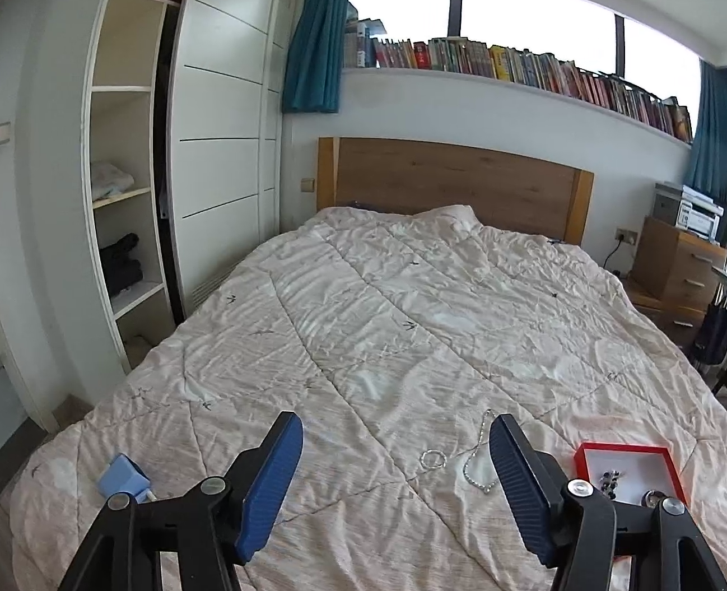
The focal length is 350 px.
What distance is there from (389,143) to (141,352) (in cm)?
162.0

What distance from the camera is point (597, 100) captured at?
4.691 ft

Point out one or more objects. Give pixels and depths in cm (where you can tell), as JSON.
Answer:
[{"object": "little silver hoop", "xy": [433, 460]}, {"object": "chain", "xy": [477, 462]}, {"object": "bed", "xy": [388, 295], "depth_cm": 101.7}]

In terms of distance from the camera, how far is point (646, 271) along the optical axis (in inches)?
61.80

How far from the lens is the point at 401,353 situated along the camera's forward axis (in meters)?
0.74

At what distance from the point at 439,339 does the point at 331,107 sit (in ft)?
5.06

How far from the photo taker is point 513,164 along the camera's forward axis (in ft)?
5.46

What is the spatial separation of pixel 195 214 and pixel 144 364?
29.65 inches

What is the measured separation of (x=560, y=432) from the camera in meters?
0.51

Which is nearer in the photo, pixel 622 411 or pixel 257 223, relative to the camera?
pixel 622 411

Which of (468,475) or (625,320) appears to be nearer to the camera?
(468,475)

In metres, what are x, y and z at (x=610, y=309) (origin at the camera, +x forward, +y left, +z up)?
(1.035, -0.902, -0.031)

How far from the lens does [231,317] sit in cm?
89.7

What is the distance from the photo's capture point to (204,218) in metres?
1.30

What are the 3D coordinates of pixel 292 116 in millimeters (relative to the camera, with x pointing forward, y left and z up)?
(1860, 444, 1086)

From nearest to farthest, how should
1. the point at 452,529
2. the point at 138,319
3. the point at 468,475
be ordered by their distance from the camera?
the point at 452,529 < the point at 468,475 < the point at 138,319

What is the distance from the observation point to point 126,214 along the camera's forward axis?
1.10 metres

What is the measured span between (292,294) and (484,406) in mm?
635
